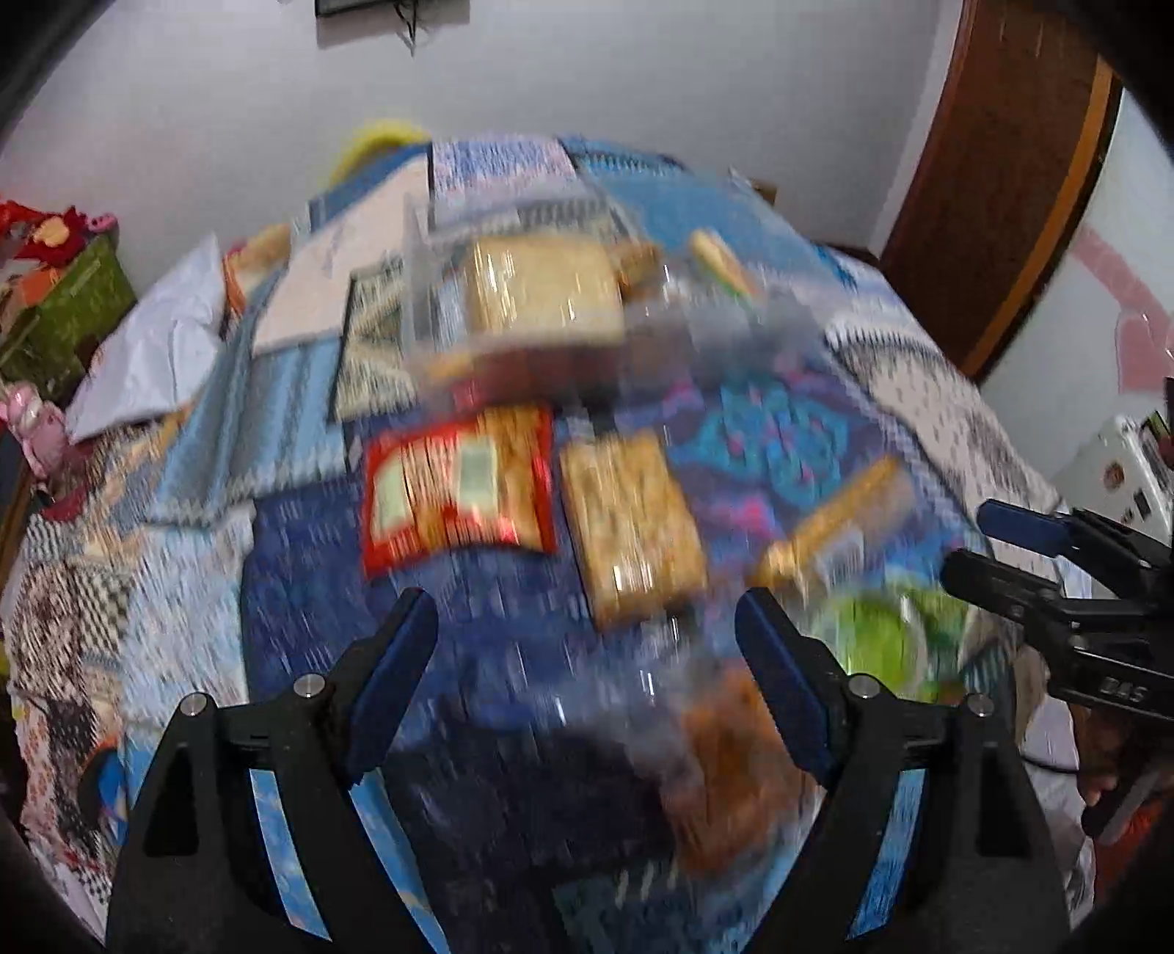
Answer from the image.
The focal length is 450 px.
Suppose a half-photo thumbnail must include the long tan packet located at (837, 514). Which half, left or right, should it show?
right
To push the red packet located at (459, 489) closer to the green packet located at (888, 639), which way in the camera image should the gripper shove it, right or left?
right
So that the arms' paths don't cross, which object should the right-hand arm in the image handle, the red packet located at (459, 489) or the long tan packet located at (837, 514)?
the long tan packet
Numbering the items starting from the image's left edge, which gets number 1, the golden cracker packet located at (632, 514) or the green packet located at (888, 639)?
the golden cracker packet
